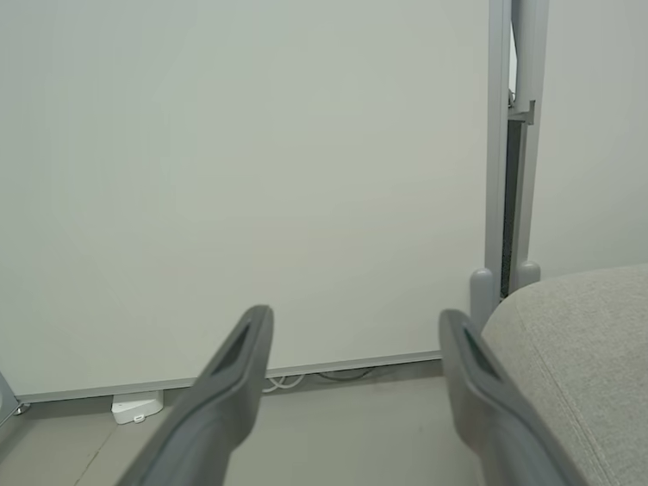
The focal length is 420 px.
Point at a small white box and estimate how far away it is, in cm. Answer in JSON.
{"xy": [134, 406], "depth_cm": 84.1}
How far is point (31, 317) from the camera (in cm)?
74.7
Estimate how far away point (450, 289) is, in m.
0.741
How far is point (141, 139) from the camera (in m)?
0.612
